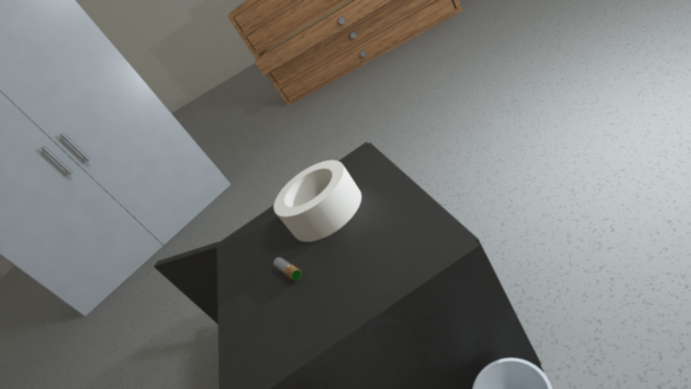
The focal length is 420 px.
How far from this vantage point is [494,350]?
0.467 meters

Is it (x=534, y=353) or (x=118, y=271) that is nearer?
(x=534, y=353)

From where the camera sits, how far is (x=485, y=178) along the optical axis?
838 mm

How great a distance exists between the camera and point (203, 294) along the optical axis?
783 mm

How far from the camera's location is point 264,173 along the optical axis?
4.826ft

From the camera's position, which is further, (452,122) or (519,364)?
(452,122)

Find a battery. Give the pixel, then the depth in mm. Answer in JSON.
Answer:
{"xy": [288, 268], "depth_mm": 505}

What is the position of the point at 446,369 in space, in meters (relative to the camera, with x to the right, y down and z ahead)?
(0.111, 0.191, 0.457)

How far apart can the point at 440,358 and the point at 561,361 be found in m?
0.173

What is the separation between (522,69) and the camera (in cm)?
109.0

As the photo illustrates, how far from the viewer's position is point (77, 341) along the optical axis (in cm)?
122.7

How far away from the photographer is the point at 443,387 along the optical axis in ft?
1.536

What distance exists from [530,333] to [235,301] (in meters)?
0.388

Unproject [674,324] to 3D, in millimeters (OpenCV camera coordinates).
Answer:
(373, 148, 476)

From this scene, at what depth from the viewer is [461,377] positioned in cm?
47.0

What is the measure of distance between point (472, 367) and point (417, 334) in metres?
0.097

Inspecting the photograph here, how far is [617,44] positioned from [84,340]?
1.591 meters

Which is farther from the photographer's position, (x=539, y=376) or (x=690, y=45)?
(x=690, y=45)
